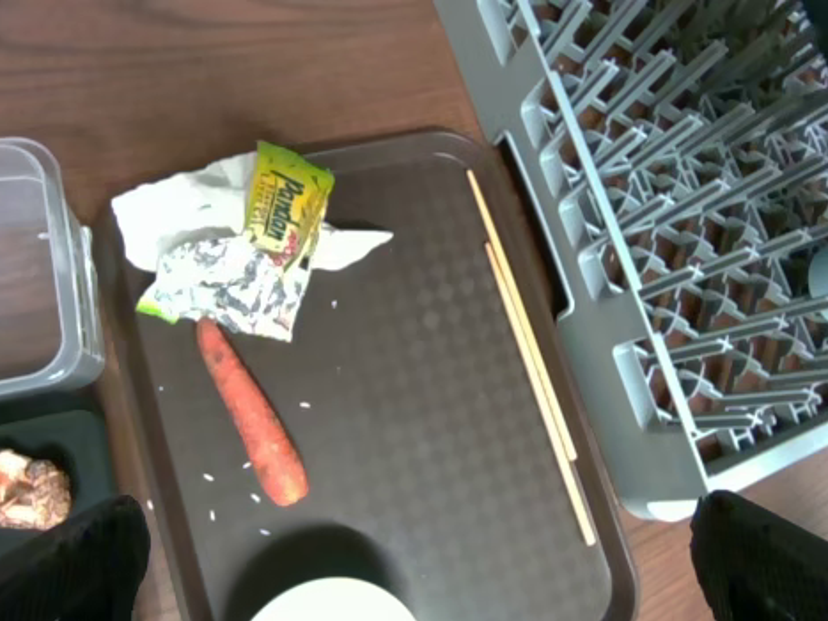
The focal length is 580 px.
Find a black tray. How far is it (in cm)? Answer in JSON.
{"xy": [435, 515], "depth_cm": 40.4}
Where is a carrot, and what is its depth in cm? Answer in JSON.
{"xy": [272, 453], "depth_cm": 36.2}
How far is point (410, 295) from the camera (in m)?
0.431
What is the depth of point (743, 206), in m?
0.511
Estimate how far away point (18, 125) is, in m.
0.392
